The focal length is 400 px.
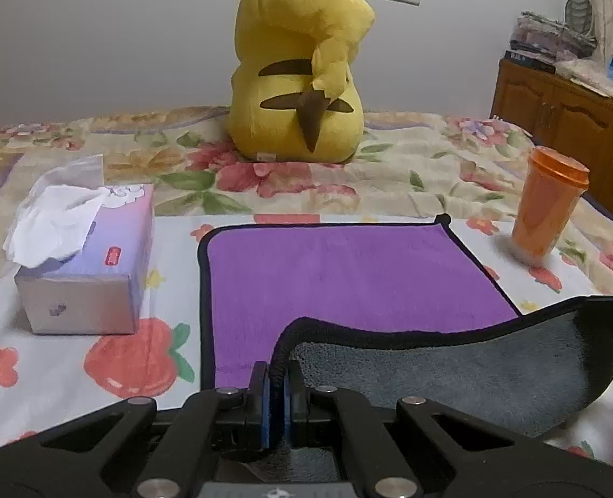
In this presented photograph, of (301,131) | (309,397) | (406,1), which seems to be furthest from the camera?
(406,1)

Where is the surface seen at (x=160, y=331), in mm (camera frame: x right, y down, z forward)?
(-110, 62, 287)

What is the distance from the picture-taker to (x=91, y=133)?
723mm

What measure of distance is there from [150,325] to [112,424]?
0.23m

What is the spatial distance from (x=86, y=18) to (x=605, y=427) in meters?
1.81

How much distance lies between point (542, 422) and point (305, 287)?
8.79 inches

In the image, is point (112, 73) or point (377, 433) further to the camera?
point (112, 73)

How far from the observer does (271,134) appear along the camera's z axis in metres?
0.62

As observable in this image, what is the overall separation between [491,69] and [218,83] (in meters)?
1.33

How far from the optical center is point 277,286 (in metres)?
0.35

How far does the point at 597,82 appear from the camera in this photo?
119.6 centimetres

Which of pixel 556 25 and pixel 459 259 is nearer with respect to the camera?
pixel 459 259

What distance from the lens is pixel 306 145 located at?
63.4 centimetres

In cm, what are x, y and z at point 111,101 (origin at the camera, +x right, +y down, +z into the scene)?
(-78.4, -61.8, 143.4)

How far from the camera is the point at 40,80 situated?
128.4cm

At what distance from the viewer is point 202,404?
9.1 cm

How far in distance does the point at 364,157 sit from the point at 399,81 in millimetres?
1182

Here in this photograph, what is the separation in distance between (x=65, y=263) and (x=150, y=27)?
1.45 m

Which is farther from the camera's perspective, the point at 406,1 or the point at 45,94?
the point at 406,1

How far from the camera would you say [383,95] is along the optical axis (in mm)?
1733

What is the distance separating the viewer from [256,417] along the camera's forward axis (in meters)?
0.09

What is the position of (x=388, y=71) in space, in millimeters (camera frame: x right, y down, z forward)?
(376, -803, 1672)

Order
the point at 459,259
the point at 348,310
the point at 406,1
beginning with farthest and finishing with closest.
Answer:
the point at 406,1
the point at 459,259
the point at 348,310
